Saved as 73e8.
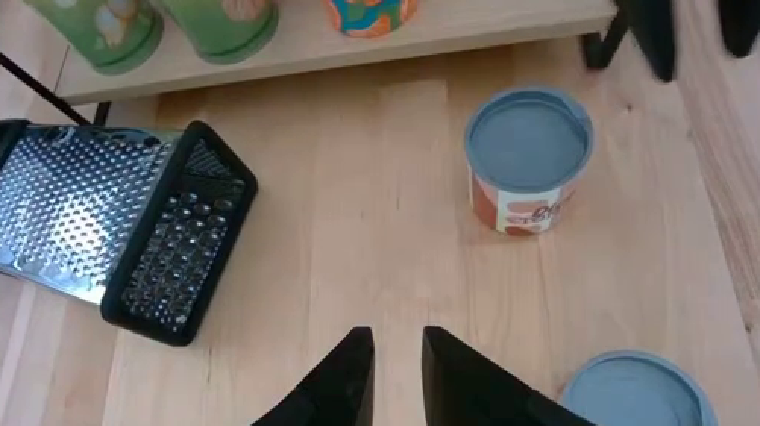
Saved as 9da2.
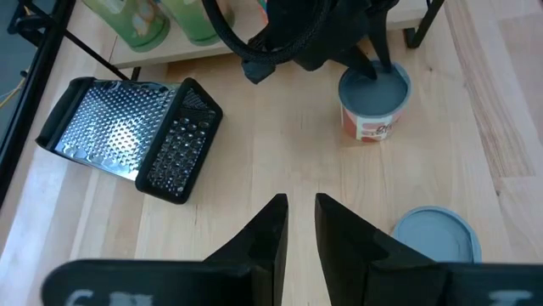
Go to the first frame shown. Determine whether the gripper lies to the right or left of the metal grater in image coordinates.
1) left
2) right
2
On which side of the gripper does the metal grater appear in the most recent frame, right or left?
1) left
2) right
1
